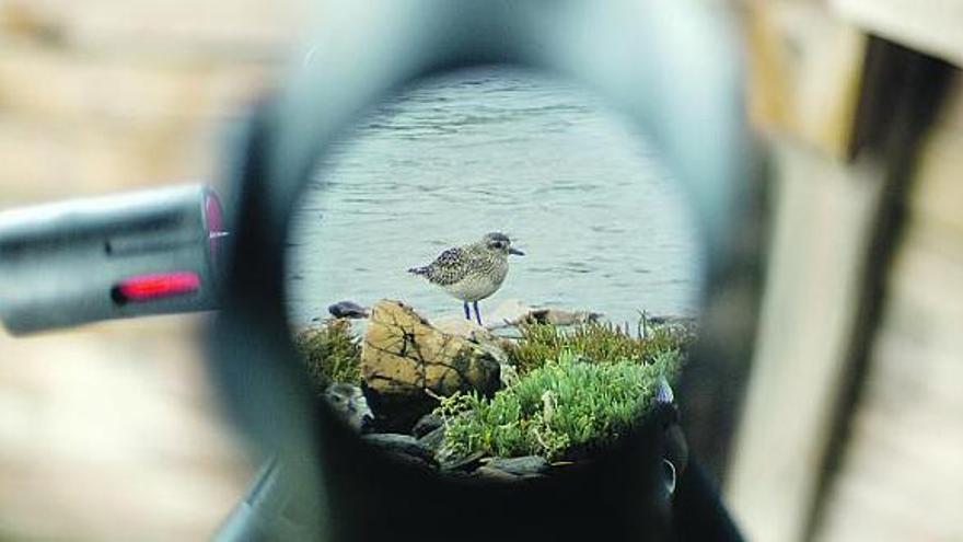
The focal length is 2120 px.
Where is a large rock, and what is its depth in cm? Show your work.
Pixel: (418, 366)
Endpoints: (361, 358), (498, 376)
Size in pixels = √((498 - 361)² + (376 - 358)²) = 138 px
Real size ≈ 31.0 cm
Distance = focal length × real size / size in pixels = 2120 × 31.0 / 138 = 476.2 cm
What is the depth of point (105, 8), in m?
6.190
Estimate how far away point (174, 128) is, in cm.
625.3
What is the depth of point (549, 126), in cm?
464.0
